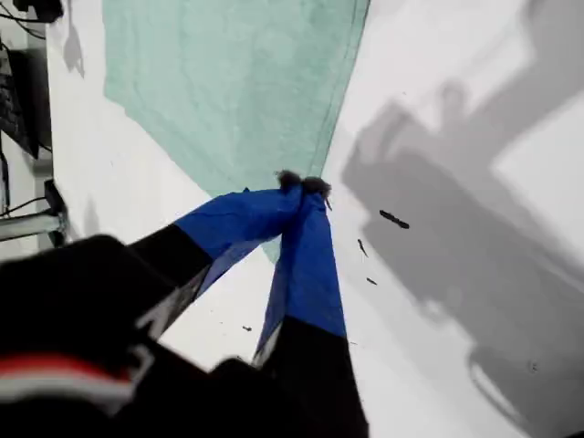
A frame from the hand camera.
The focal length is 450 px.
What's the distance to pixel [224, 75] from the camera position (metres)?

0.269

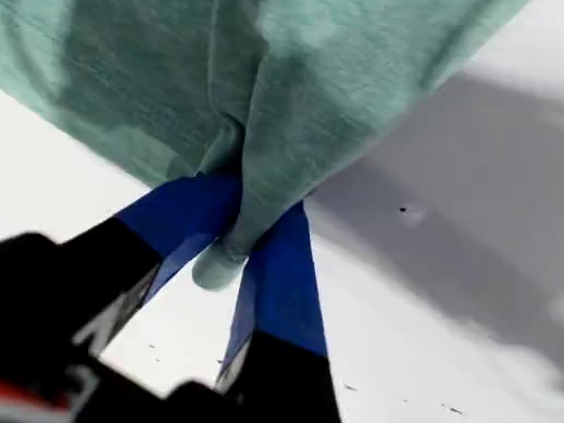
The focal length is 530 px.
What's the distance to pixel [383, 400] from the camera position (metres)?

0.180

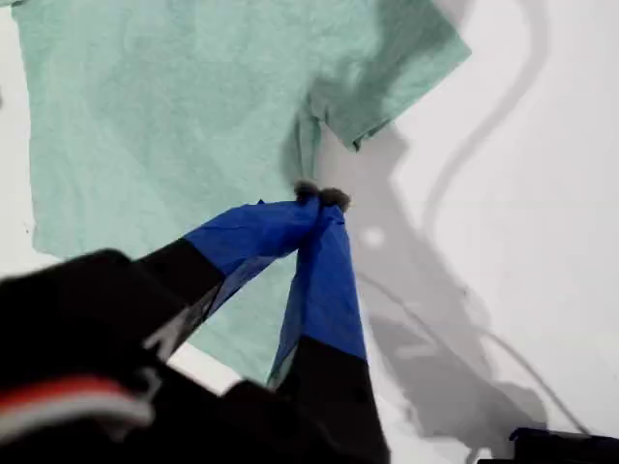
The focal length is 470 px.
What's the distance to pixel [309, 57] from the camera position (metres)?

0.274

